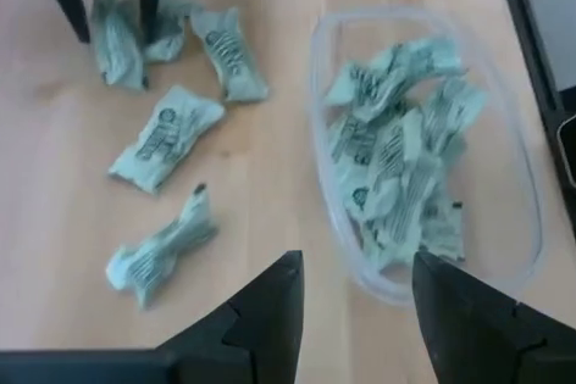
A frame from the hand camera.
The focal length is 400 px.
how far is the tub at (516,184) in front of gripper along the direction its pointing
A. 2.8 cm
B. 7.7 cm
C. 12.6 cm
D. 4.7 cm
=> C. 12.6 cm
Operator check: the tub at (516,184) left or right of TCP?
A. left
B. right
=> B. right
